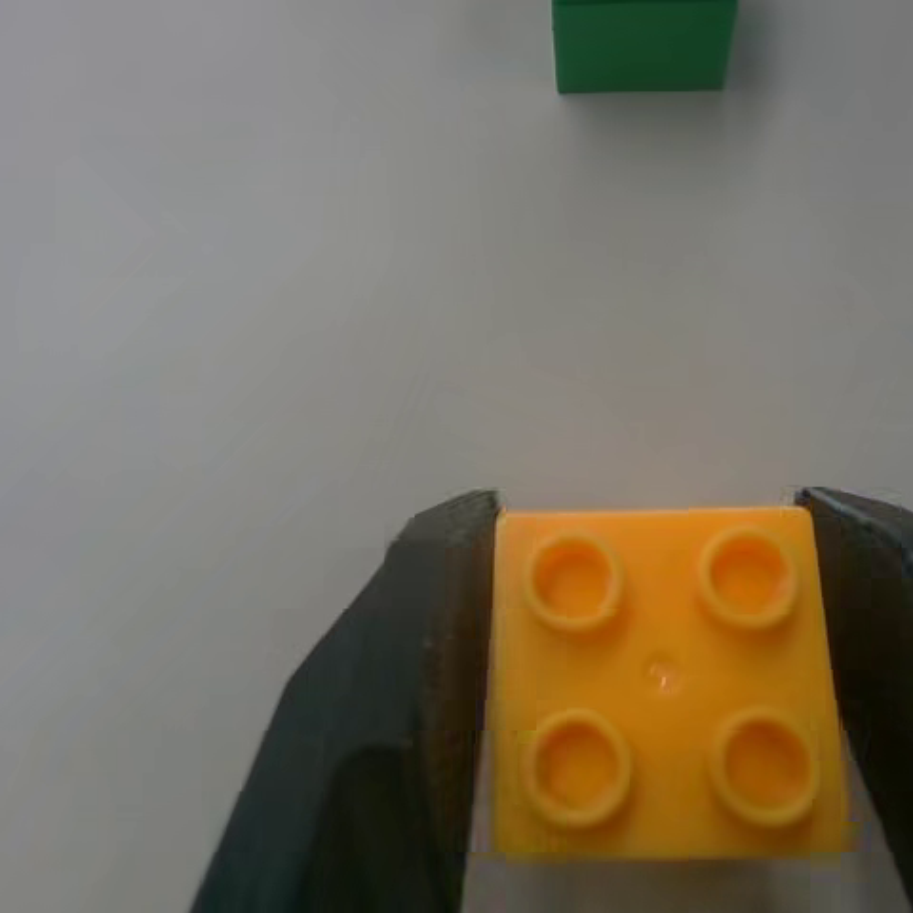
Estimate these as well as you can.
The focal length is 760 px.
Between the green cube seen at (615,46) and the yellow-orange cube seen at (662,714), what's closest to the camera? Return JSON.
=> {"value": "yellow-orange cube"}
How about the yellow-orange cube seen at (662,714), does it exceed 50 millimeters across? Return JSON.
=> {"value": false}
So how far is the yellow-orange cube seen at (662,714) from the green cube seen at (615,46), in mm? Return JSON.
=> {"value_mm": 127}
